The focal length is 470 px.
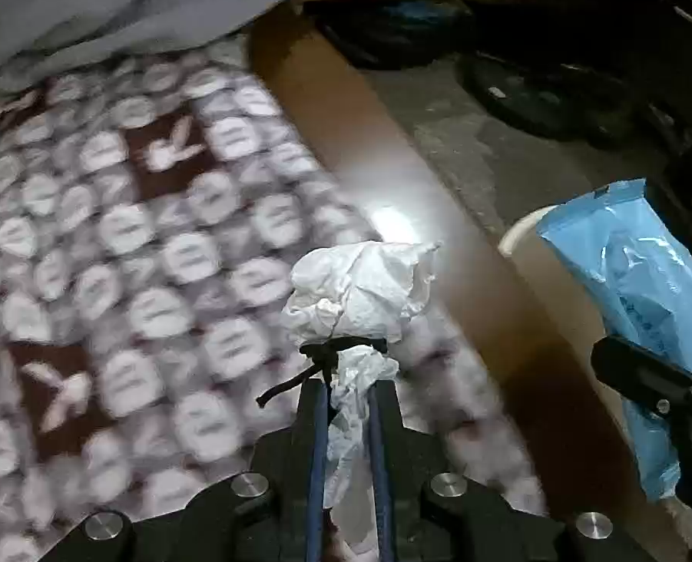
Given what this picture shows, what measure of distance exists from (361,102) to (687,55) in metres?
1.01

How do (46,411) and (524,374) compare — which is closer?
(46,411)

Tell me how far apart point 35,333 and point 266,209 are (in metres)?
0.13

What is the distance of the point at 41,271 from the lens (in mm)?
211

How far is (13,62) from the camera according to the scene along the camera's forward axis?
254 millimetres

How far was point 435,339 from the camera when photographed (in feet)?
0.60

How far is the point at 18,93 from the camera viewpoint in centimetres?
26.7

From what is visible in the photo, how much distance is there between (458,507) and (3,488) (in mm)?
196

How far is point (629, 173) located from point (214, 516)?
1255 millimetres

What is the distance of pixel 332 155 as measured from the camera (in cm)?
26.4

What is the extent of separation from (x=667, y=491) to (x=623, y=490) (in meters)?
0.07

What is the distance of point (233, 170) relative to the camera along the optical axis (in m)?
0.23

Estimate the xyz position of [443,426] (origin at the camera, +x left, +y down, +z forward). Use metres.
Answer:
(-0.037, 0.055, 0.172)

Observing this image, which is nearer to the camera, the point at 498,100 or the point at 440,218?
the point at 440,218

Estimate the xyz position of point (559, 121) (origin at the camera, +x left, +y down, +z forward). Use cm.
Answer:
(-51.6, -38.6, 101.8)

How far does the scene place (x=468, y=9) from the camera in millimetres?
979

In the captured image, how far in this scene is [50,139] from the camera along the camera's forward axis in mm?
244

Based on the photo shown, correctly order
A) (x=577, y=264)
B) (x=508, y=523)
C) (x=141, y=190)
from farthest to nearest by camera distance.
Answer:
1. (x=141, y=190)
2. (x=577, y=264)
3. (x=508, y=523)

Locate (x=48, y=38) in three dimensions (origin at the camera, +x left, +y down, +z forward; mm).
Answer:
(197, -161, 238)

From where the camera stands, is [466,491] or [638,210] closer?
[466,491]

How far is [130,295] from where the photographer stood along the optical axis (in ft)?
0.66

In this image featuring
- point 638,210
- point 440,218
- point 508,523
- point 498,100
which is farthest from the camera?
point 498,100

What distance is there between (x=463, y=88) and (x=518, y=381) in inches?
41.02
